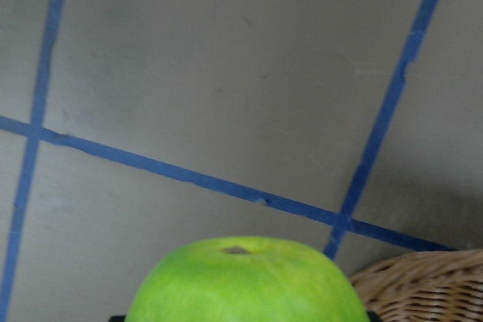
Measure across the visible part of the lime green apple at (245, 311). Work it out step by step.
Real span ~ 8.8 cm
Endpoints: (128, 311), (365, 311)
Span in the image = 365 - 128 = 237 px
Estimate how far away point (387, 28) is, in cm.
25.9
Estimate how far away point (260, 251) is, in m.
0.19
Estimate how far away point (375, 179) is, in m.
0.28
